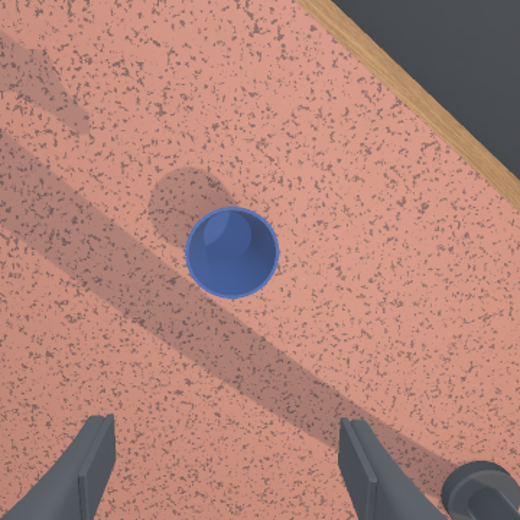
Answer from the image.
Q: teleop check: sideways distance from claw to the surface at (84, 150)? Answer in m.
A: 0.148 m left
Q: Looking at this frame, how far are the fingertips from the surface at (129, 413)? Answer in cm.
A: about 41.6 cm
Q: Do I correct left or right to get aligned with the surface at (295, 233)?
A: right
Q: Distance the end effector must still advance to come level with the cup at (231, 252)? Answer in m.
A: about 0.343 m
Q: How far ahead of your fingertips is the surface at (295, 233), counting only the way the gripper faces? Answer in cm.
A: about 34.9 cm
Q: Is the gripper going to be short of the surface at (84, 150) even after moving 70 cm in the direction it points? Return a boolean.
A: false
